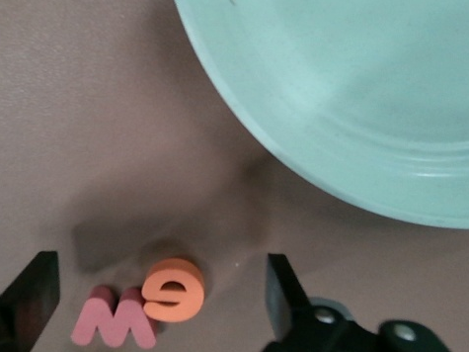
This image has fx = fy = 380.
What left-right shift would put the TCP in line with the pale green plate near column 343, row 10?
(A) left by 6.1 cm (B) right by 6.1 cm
B
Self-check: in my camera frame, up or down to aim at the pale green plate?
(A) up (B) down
A
